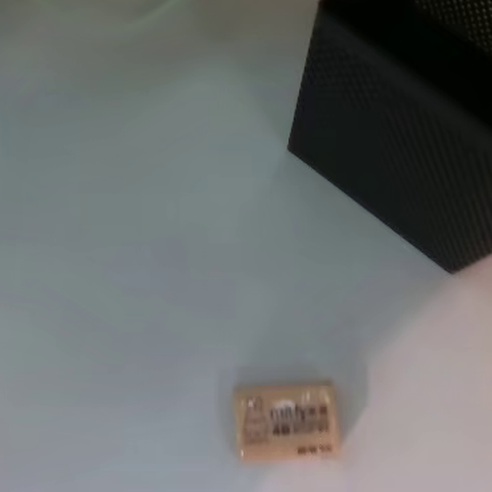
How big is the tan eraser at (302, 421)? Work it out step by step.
Physical size ≈ 3.1 cm
Edge pixels: (237, 426), (338, 419)
Size in the image = √((338 - 237)² + (426 - 419)²) = 101 px
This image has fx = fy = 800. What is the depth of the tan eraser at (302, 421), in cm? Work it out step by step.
Distance = focal length × physical size / size in the image = 800 × 3.1 / 101 = 24.6 cm
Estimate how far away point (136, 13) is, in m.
0.30
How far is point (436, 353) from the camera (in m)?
0.27
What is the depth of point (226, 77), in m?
0.29
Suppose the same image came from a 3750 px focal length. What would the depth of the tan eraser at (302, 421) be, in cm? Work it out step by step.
Distance = focal length × physical size / size in the image = 3750 × 3.1 / 101 = 115.1 cm
